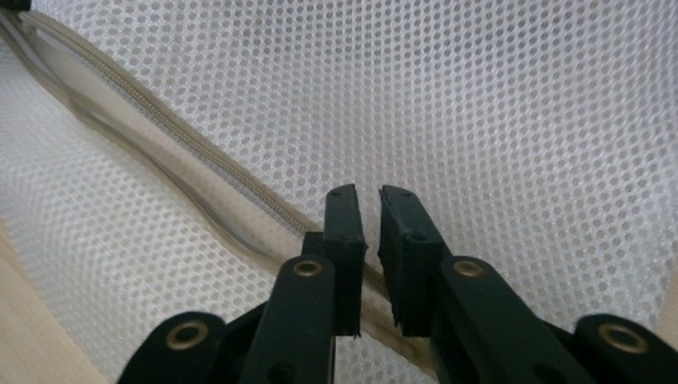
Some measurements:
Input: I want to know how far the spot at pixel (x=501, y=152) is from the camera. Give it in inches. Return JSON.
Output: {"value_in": 5.9}
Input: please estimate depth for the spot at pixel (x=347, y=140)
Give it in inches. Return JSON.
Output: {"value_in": 6.5}
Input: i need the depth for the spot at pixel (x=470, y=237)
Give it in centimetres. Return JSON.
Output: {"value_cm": 13.6}
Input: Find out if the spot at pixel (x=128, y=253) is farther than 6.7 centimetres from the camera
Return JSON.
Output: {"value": true}
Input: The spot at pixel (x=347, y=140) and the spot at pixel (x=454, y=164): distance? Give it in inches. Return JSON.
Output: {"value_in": 2.0}
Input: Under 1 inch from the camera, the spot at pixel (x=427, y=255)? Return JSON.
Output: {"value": false}
